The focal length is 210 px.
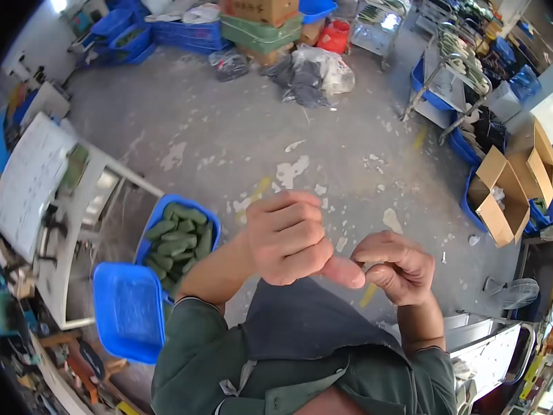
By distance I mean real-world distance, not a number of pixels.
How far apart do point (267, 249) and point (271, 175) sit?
130.3 cm

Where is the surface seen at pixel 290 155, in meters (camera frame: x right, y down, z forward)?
(0.099, -0.371, 1.487)

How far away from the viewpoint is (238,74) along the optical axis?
5.156 feet

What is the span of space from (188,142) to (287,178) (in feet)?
2.770

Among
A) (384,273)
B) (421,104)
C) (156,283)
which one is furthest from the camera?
(421,104)

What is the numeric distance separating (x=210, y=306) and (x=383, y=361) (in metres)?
0.276

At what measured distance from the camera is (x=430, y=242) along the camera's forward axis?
4.090ft

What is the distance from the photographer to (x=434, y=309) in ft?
0.726

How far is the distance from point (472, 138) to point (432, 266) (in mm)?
1839

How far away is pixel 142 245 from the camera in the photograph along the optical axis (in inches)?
47.52

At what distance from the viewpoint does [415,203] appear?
132.8 cm

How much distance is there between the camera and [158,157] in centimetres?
155.3

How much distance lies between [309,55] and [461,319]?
230.5cm

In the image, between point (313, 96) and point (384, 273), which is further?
point (313, 96)

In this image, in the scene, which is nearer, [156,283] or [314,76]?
[156,283]

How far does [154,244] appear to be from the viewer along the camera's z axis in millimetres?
1255

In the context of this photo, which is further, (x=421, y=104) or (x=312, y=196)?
(x=421, y=104)

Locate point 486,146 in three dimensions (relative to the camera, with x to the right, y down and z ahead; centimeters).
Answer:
(169.1, -52.5, 104.2)

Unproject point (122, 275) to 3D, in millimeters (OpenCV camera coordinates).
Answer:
(-996, 416, 1057)

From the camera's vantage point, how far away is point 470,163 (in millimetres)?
1173

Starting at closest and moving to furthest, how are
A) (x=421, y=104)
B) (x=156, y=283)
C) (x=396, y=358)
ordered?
(x=396, y=358) → (x=156, y=283) → (x=421, y=104)

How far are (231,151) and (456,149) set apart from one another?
1.851m

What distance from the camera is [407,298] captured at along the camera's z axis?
0.170m
